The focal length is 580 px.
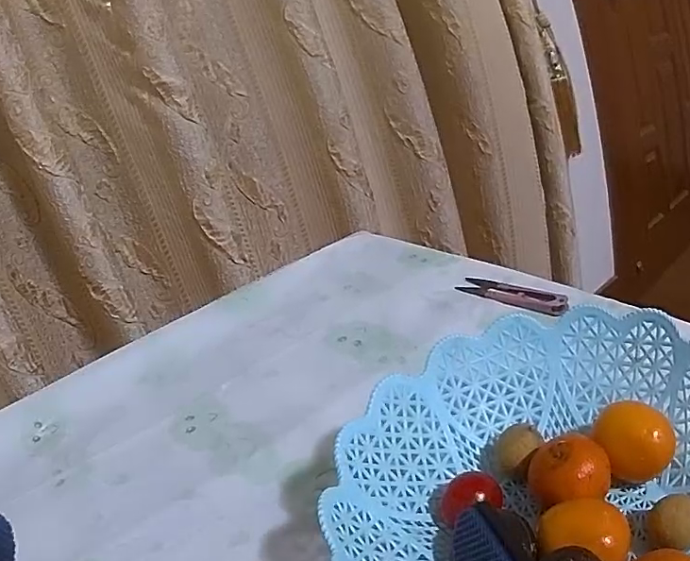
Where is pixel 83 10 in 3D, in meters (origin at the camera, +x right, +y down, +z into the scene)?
(-0.301, -0.342, 0.607)

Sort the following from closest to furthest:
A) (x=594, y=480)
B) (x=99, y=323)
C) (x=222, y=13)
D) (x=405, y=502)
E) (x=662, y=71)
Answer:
1. (x=594, y=480)
2. (x=405, y=502)
3. (x=99, y=323)
4. (x=222, y=13)
5. (x=662, y=71)

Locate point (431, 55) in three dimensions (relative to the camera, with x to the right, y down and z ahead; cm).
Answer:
(15.2, -36.6, 89.5)

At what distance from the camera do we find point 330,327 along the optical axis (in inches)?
18.40

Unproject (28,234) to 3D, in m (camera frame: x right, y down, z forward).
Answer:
(-0.399, -0.067, 0.663)

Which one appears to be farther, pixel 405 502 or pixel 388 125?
pixel 388 125

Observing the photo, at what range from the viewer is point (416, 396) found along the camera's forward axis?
29.0 cm

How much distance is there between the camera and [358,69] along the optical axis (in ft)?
2.73

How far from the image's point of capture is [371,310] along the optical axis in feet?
1.57

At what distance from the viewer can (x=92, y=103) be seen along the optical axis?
0.67 meters

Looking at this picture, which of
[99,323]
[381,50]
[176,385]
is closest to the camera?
[176,385]

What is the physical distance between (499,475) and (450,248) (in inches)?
27.53

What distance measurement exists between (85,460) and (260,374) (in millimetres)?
147

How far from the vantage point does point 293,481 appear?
31.7 cm

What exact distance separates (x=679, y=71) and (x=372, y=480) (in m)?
2.02

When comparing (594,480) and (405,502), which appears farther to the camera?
(405,502)

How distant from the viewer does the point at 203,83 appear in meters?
0.75

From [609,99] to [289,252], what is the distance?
42.02 inches

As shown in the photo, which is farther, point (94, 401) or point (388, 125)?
point (388, 125)

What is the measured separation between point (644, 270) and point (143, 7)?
1624mm

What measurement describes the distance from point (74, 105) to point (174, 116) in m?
0.15

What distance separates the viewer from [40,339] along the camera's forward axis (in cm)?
69.2

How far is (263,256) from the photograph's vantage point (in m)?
0.87
